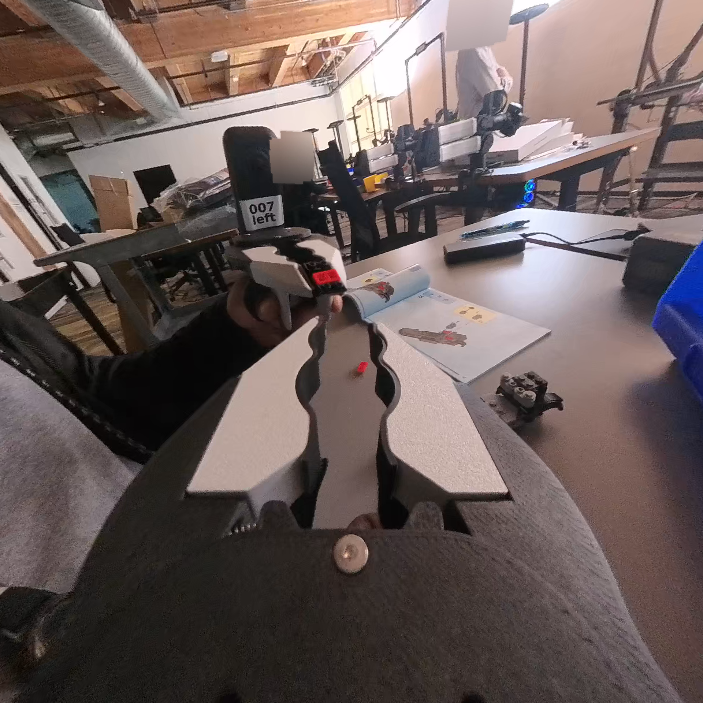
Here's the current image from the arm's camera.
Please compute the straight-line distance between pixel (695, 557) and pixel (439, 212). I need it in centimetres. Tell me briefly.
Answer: Going straight from pixel (695, 557) to pixel (439, 212) covers 511.5 cm.
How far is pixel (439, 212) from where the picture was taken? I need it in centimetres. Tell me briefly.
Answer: Pixel (439, 212) sits 457.8 cm from the camera.
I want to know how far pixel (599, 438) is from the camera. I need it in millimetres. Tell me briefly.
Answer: Pixel (599, 438) is at a depth of 210 mm.
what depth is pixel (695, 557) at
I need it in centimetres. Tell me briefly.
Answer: The estimated depth of pixel (695, 557) from the camera is 14.9 cm.
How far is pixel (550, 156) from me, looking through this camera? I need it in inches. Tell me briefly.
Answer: The z-distance from the camera to pixel (550, 156) is 48.4 in.
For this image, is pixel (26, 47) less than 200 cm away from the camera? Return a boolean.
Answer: false
